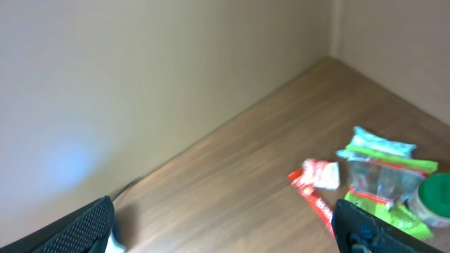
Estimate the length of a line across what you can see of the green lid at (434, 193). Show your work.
Physical span: about 6.5 cm
Edges: (434, 175), (434, 212)
Apparent span = 212 - 175 = 37 px
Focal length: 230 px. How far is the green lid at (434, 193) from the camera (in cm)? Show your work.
Depth = focal length * physical span / apparent span = 230 * 6.5 / 37 = 40.4 cm
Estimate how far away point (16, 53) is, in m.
0.32
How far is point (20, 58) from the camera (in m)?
0.32
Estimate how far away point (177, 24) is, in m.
0.40
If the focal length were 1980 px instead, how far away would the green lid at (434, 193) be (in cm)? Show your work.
Depth = focal length * physical span / apparent span = 1980 * 6.5 / 37 = 347.8 cm
